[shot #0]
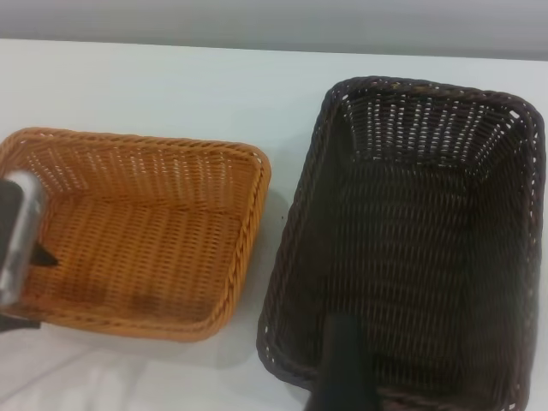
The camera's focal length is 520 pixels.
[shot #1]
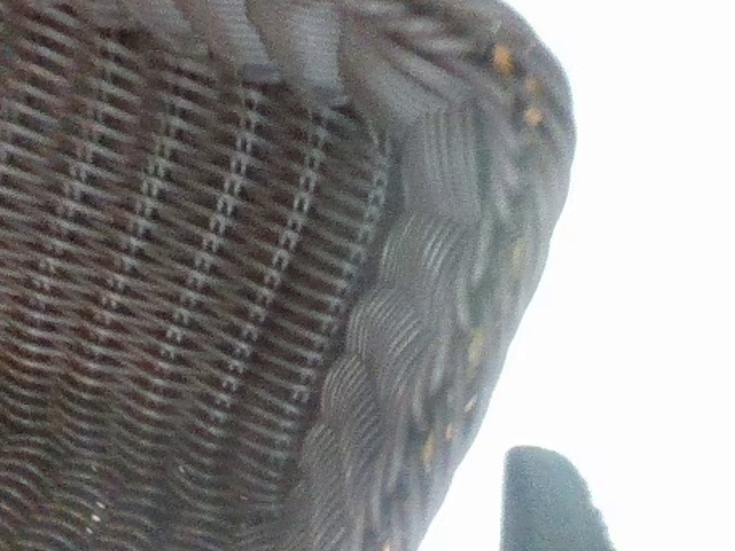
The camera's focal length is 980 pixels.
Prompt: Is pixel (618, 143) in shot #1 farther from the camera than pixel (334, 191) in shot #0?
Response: nope

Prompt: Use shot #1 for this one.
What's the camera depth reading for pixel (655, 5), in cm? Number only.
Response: 33.7

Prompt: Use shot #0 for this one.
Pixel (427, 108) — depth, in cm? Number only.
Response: 51.6

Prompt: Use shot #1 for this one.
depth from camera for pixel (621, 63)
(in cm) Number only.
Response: 33.9

